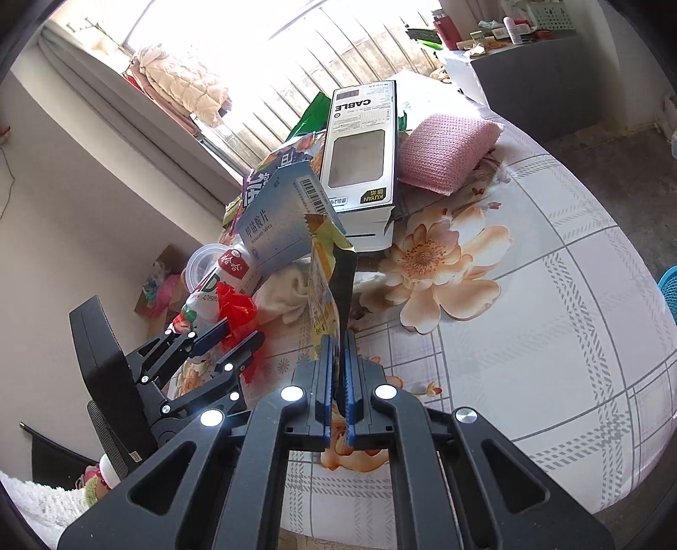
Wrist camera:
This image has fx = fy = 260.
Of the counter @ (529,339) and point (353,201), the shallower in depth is the counter @ (529,339).
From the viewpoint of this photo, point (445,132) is 20.1cm away.
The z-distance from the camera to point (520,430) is 8.9cm.
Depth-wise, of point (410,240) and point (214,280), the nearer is point (410,240).
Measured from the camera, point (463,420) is 5.9cm away.
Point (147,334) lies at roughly 122.9cm from the camera.
